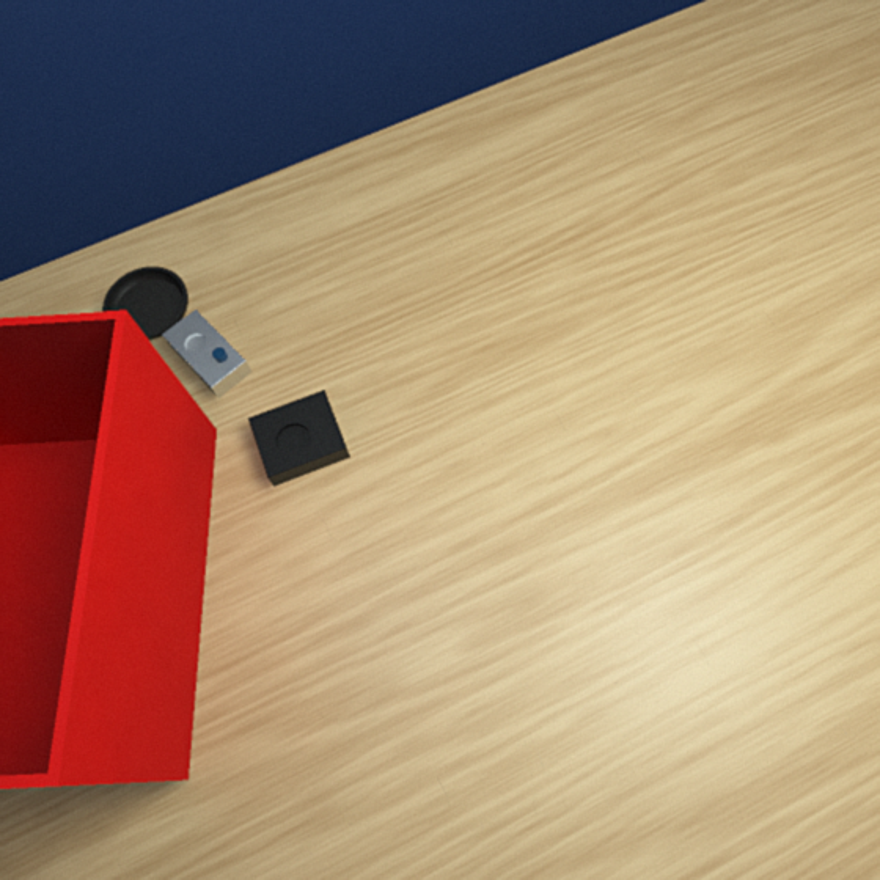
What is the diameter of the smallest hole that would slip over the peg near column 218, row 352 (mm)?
11 mm
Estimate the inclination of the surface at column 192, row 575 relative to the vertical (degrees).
0°
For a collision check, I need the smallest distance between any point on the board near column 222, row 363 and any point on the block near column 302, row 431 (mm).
42 mm
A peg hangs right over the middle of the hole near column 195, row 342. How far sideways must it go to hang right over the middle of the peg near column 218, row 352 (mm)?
27 mm
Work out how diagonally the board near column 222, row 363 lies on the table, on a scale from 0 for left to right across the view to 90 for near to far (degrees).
47°
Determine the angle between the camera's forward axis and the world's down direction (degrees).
23°
